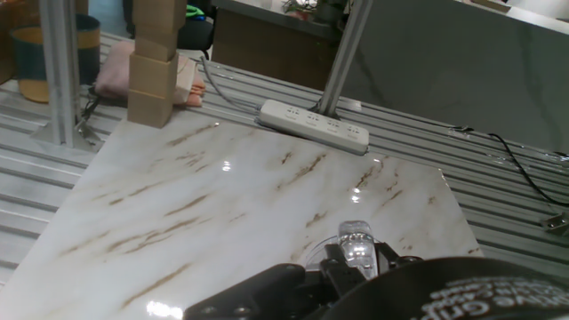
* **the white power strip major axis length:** 21.9 centimeters
